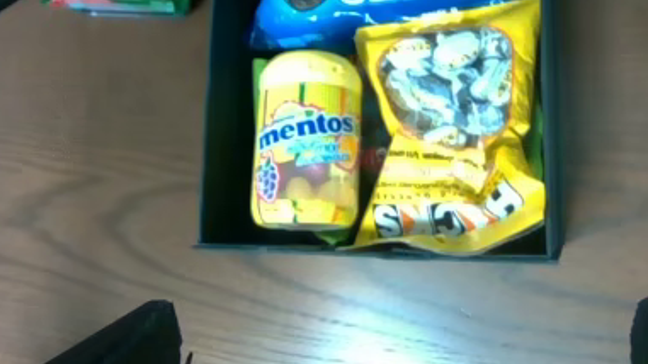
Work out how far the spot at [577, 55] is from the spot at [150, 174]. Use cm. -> 32.1 centimeters
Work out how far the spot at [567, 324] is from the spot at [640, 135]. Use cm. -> 11.8 centimeters
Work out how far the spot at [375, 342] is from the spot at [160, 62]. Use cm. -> 26.9 centimeters
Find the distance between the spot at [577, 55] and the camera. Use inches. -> 12.3 inches
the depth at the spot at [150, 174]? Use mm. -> 446 millimeters
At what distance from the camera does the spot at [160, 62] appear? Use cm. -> 44.8 centimeters
